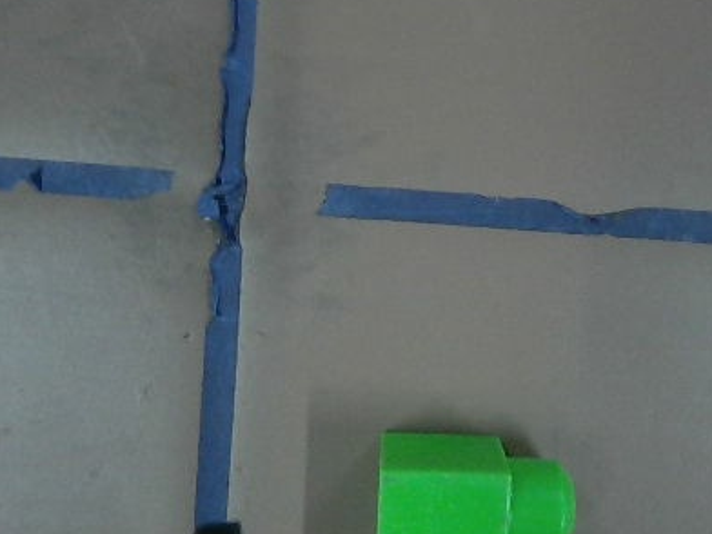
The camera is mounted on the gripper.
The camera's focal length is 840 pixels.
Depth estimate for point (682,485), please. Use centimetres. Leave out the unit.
26.9
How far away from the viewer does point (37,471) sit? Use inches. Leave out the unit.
11.0
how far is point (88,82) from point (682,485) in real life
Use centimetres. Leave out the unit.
22.5
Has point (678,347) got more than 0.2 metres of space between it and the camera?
Yes
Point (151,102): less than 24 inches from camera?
Yes
